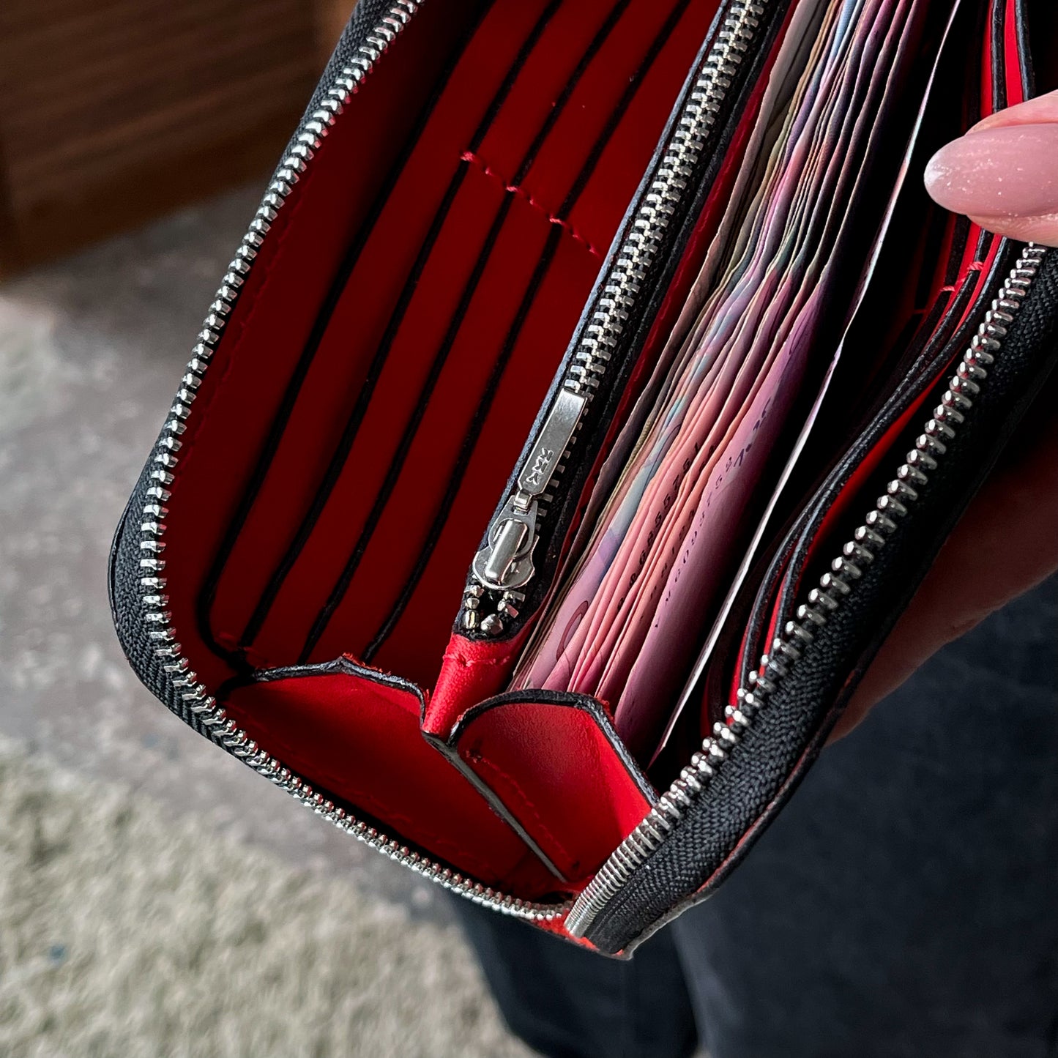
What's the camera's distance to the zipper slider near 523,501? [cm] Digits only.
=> 22.1
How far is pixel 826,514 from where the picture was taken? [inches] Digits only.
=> 8.2
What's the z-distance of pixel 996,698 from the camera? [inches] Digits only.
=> 11.8
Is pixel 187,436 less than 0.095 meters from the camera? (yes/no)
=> No
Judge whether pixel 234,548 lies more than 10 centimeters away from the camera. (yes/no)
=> Yes
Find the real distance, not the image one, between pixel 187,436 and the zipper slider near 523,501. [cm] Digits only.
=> 5.4
